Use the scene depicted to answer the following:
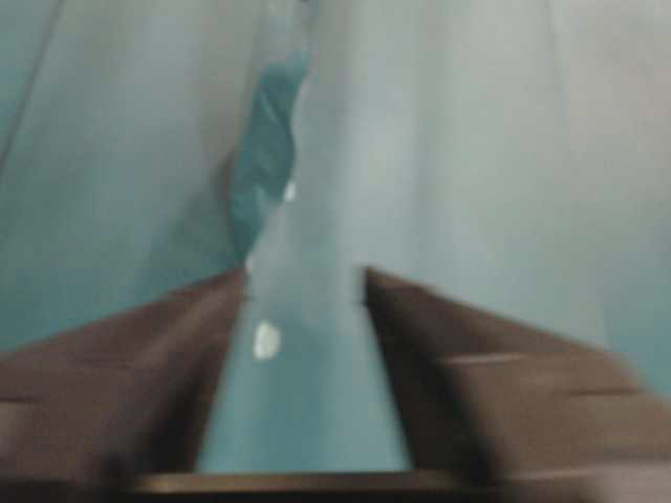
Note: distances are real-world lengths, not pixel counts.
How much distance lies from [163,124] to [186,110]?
0.016 metres

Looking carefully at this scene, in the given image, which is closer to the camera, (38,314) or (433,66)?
(38,314)

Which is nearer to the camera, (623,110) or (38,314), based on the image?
(38,314)

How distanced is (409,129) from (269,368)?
17.3 cm

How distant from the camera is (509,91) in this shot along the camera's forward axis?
431 millimetres

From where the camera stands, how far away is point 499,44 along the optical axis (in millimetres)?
452

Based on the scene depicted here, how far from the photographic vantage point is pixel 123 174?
1.163 ft

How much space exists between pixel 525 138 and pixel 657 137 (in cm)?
9.5

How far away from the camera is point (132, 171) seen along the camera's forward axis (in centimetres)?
35.7

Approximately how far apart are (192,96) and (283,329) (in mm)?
152

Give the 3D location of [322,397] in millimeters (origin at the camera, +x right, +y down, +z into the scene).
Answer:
(0, 70, 310)

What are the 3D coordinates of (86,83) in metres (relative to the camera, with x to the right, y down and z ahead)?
(-0.135, -0.094, 0.380)

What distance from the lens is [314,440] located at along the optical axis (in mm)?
300

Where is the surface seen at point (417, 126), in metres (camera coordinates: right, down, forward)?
(0.057, -0.073, 0.405)

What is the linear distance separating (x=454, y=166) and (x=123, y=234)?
19.2 centimetres

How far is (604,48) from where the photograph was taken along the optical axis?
469 mm

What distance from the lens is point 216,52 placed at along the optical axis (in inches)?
15.80

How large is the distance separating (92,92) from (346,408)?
22.6cm

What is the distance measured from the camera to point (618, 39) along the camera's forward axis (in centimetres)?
47.7

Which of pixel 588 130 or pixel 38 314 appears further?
pixel 588 130

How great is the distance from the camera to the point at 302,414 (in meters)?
0.305
